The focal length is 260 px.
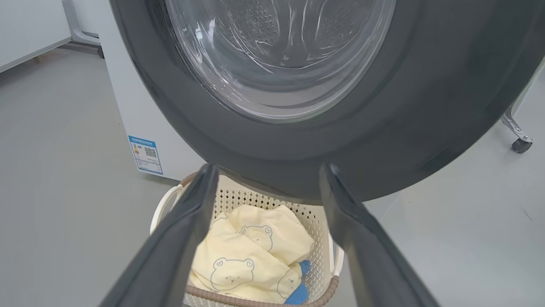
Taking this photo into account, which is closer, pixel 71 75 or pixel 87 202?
pixel 87 202

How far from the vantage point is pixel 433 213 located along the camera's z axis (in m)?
0.688

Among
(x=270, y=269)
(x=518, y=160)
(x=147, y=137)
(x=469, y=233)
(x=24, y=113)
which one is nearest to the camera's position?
(x=270, y=269)

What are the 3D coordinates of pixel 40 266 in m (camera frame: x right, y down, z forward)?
(-0.428, 0.209, 0.482)

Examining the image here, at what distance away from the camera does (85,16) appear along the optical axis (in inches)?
41.76

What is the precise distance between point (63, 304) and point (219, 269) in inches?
10.92

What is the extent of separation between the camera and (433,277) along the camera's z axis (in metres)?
0.559

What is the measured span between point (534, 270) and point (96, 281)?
91.6 centimetres

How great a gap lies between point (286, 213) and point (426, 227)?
0.382 m

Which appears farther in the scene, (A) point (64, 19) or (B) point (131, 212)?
(A) point (64, 19)

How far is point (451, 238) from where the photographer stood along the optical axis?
638 mm

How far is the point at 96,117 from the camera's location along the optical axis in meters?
0.805

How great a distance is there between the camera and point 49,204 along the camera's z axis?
1.882 ft

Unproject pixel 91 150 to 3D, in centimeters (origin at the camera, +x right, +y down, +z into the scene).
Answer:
(-49.3, -0.7, 70.3)

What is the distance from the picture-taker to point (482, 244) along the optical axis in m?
0.634

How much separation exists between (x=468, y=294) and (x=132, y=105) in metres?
0.763

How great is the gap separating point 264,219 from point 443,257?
423mm

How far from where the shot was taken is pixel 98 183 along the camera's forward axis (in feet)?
2.059

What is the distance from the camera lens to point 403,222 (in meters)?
0.654

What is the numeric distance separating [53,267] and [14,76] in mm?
883

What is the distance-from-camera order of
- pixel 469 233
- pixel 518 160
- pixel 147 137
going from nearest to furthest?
pixel 147 137, pixel 469 233, pixel 518 160

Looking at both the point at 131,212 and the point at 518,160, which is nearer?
the point at 131,212

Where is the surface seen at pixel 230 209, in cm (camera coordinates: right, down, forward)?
(-8.7, 11.4, 54.5)
